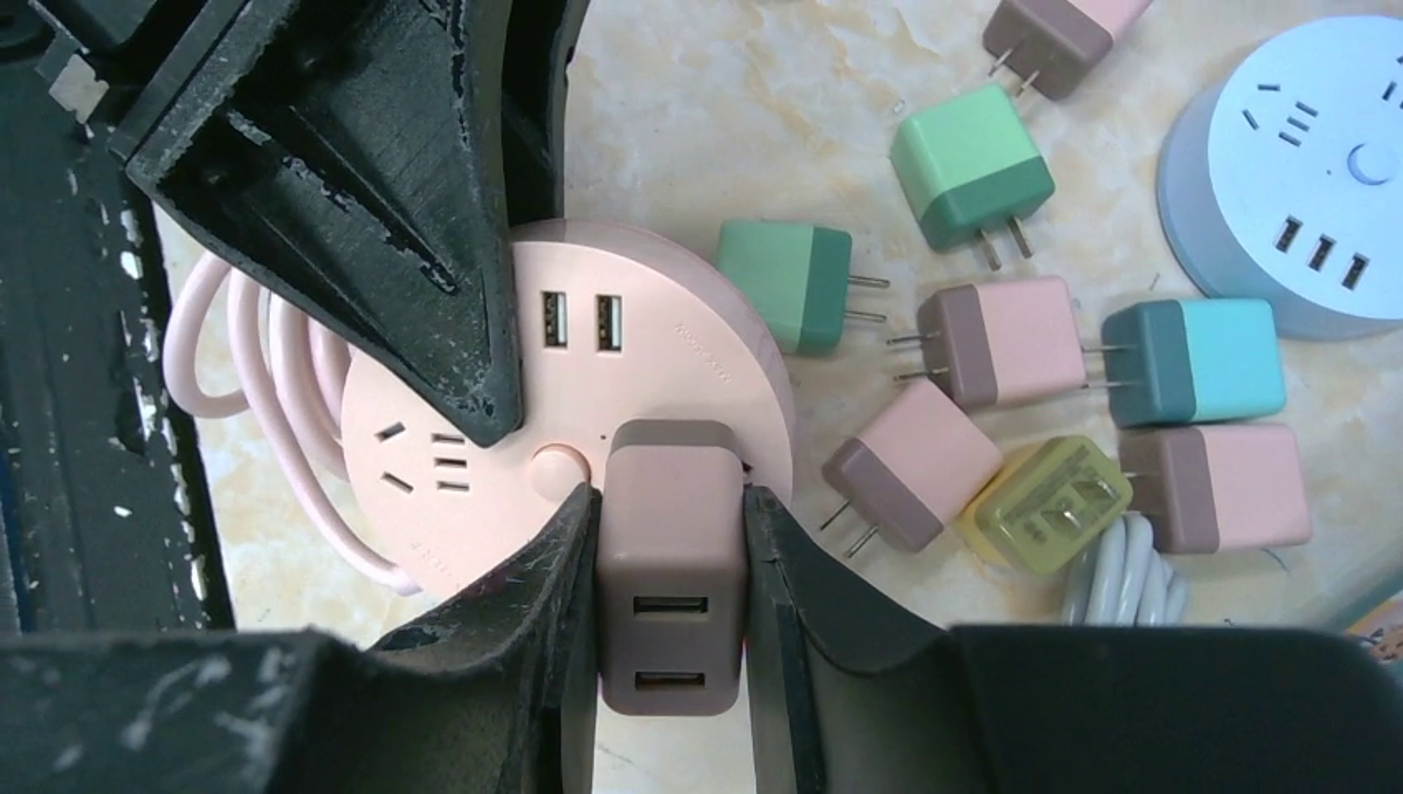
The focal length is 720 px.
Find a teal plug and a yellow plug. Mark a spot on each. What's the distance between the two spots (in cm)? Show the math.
Teal plug: at (1190, 348), depth ≈ 23.4 cm
Yellow plug: at (1054, 497), depth ≈ 21.1 cm
Difference in the image plane ≈ 7.3 cm
Depth difference = 23.4 − 21.1 = 2.3 cm
Straight-line distance = √(difference in the image plane² + depth difference²) = √(7.3² + 2.3²) = 7.7 cm
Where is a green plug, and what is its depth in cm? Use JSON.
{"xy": [967, 157], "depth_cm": 24.4}
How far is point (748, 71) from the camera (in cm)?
27.9
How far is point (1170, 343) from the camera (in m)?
0.234
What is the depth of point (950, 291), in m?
0.239
